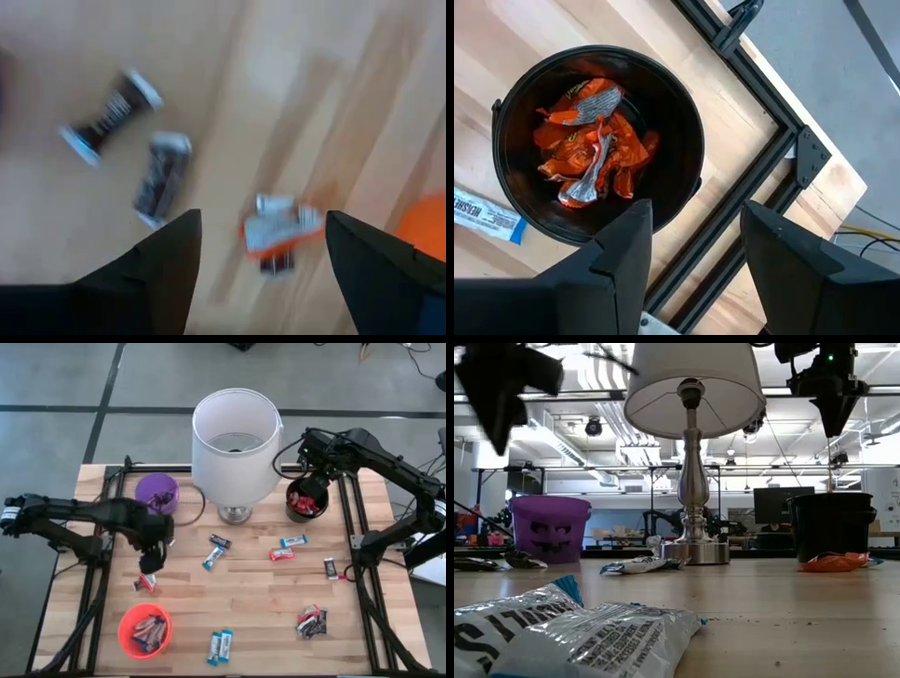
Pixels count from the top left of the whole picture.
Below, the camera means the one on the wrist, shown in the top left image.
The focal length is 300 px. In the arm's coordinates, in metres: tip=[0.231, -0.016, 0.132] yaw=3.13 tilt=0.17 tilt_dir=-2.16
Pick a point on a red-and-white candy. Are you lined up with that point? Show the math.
Red-and-white candy: pixel (280, 233)
Going straight down, the gripper lands at: (234, 158)
Offset right in the picture ≈ 0.036 m
Offset up in the picture ≈ -0.059 m
Picture right, in the arm's axes = (cos(yaw), sin(yaw)) = (cos(3.13), sin(3.13)) = (-1.000, 0.012)
Picture up, in the arm's axes = (-sin(yaw), cos(yaw)) = (-0.012, -1.000)
Move = offset right · picture right + offset up · picture up = 0.036 · (-1.000, 0.012) + (-0.059) · (-0.012, -1.000) = (-0.035, 0.059) m
Goal = tip + move = (0.231, -0.016) + (-0.035, 0.059) = (0.196, 0.043) m
Distance to move = √((-0.035)² + 0.059²) = 0.069 m
Lined up (within 0.02 m)? 0.069 ≥ 0.02, so no
